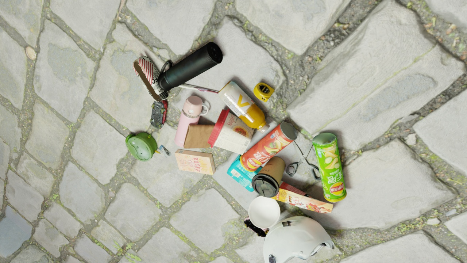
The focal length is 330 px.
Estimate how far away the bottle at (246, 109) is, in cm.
104.1
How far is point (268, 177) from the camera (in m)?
1.046
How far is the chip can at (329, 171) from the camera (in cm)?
102.1
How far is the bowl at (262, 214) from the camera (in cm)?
123.9
